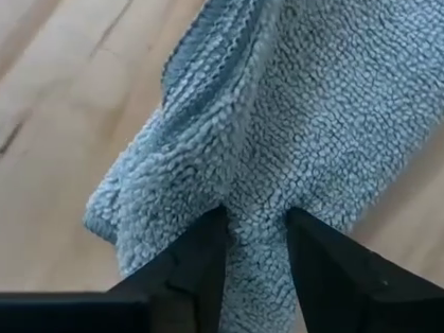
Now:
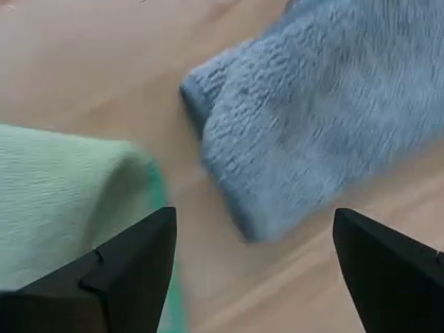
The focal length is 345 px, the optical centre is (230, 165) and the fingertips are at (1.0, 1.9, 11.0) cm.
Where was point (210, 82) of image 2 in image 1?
[114, 210]
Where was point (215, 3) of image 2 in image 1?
[105, 112]
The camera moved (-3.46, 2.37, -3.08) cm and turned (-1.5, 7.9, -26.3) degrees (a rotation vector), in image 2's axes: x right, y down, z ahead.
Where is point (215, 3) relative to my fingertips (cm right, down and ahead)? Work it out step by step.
Same point in image 1: (105, 112)
Lens distortion: small
Without the rotation = (105, 112) rotated by (1.5, -7.9, 26.3) degrees = (91, 35)
Shift in x = 91 - 215 = -124 px
Pixels from centre = 91 - 230 = -139 px
Depth = (focal length · move right - pixels from centre · move ahead) / shift = (345 · (-3.46) - (-139) · (-3.08)) / (-124) = (-1193.7 - 428.12) / (-124) = -1621.82 / (-124) = 13.1 cm
Right of the camera = (x - centre x) · depth / focal length = (215 - 230) · 13.1 / 345 = -0.6 cm
Down from the camera = (y - centre y) · depth / focal length = (3 - 165) · 13.1 / 345 = -6.2 cm
From the fingertips = (right, down, depth) - fingertips = (-0.6, -6.2, 13.1) - (1.0, 1.9, 11.0) = (-1.6, -8.1, 2.1) cm
Between the fingers? no
